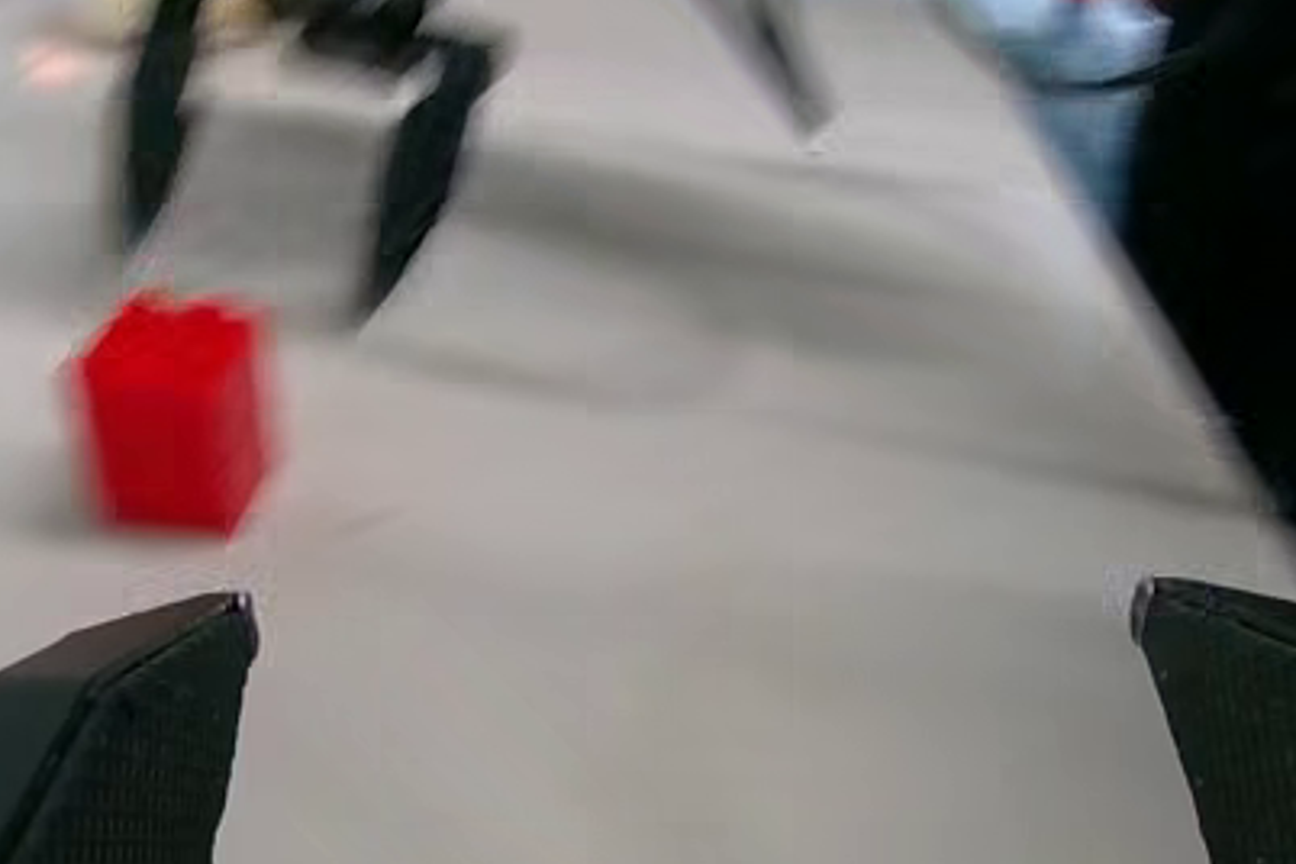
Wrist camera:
I'm wondering whether the red cube is less wide than 20 millimetres. Yes or no?

no

From where this photo was taken, how far away is the red cube? A rough figure will do. Tell me briefly.

Roughly 246 millimetres.

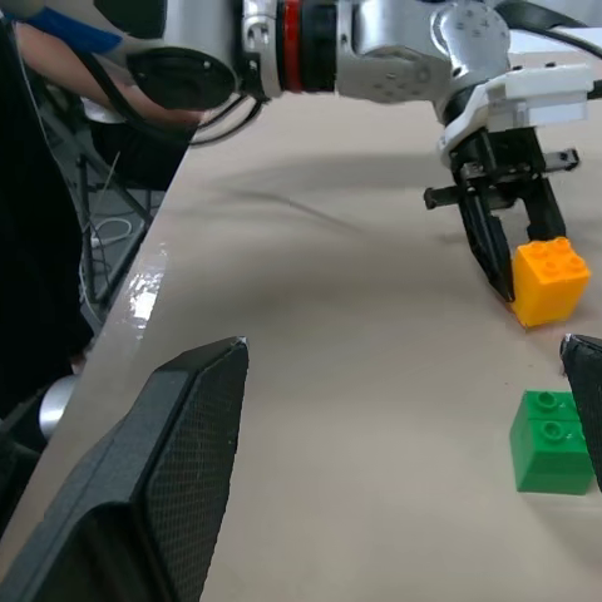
I'm wondering whether the yellow-orange cube at (549, 275) is less wide than 60 millimetres. Yes or no?

yes

From where this photo was taken, how far away is the green cube at (547, 439)? A rough figure will do. Tell me briefly.

Roughly 199 millimetres.

